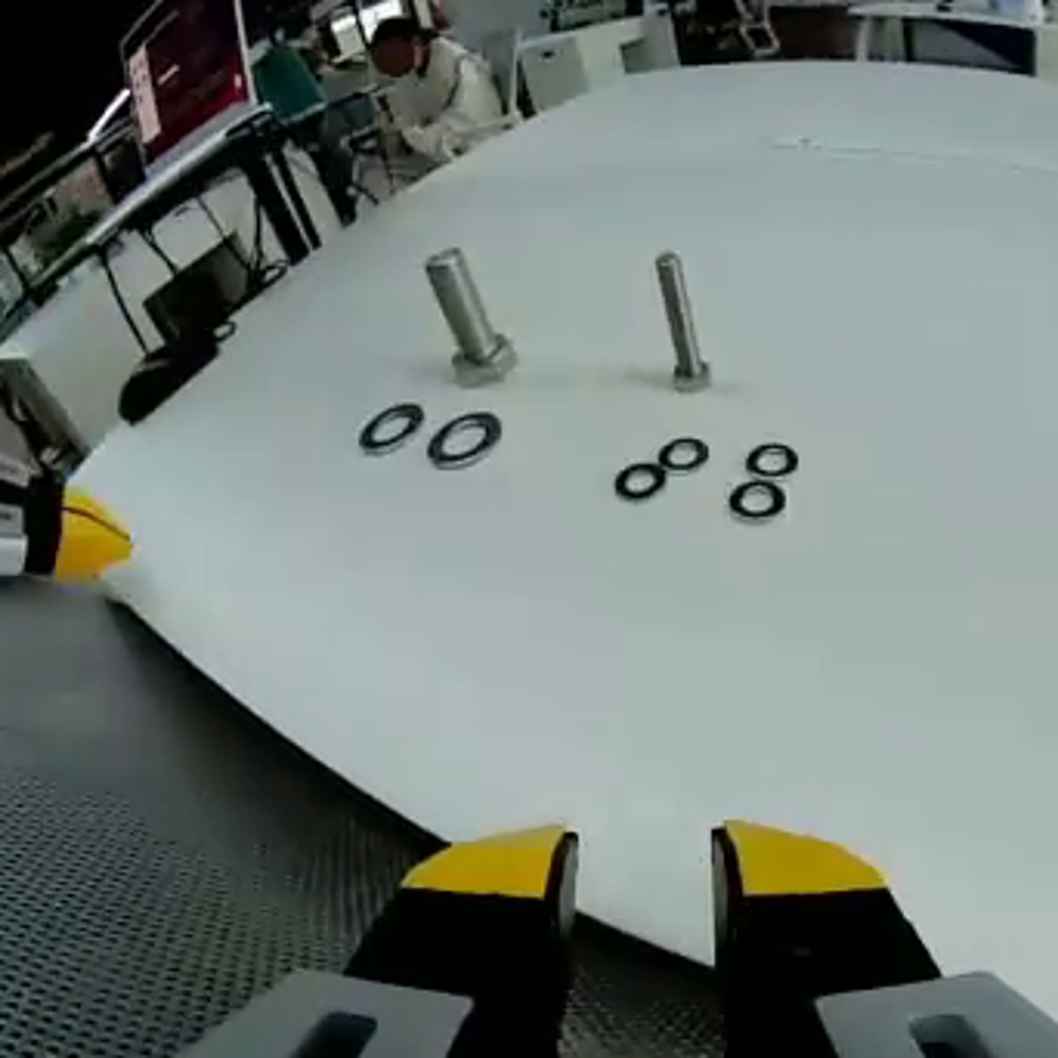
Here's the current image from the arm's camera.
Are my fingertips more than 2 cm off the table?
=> Yes
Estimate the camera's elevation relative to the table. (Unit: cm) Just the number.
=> 16.3
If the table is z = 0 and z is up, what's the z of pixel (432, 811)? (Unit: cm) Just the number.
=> 0.0
